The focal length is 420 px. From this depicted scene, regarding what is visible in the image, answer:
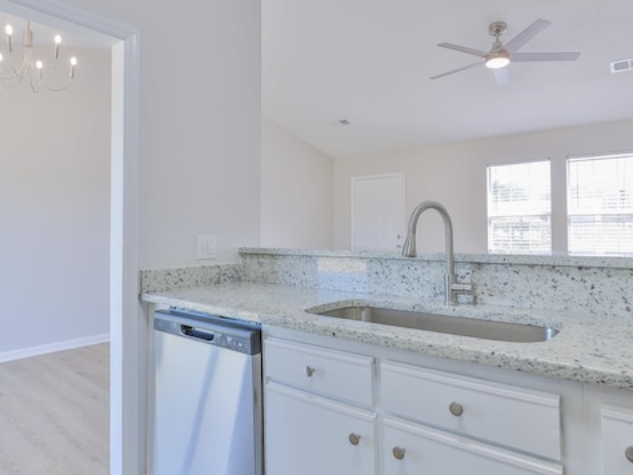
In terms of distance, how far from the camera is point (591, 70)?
4.27 meters

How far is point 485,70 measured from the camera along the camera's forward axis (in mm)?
4522

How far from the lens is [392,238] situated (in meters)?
7.30

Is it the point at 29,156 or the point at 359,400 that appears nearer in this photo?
the point at 359,400

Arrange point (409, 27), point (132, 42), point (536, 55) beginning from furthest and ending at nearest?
point (409, 27) > point (536, 55) > point (132, 42)

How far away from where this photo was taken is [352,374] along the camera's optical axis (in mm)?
1190

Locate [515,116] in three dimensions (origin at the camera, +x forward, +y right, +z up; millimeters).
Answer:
(5512, 2577, 1581)

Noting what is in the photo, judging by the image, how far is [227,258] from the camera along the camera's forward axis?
2180 mm

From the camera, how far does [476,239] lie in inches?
254

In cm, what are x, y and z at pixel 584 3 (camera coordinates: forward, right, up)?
(339, 214, 188)

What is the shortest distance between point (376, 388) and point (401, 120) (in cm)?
544

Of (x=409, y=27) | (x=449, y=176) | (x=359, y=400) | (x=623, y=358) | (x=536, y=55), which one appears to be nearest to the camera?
(x=623, y=358)

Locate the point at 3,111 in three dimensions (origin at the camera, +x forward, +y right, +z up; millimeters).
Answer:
(3557, -2829, 1137)

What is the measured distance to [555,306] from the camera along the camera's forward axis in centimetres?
142

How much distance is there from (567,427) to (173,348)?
132 centimetres

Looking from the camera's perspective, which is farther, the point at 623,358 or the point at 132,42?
the point at 132,42

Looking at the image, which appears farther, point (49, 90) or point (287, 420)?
point (49, 90)

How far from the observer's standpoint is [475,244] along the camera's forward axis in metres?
6.47

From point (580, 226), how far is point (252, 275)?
5.17 metres

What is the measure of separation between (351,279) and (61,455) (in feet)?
5.69

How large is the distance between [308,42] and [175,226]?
331 cm

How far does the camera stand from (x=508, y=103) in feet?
16.9

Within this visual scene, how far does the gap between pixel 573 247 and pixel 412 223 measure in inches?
205
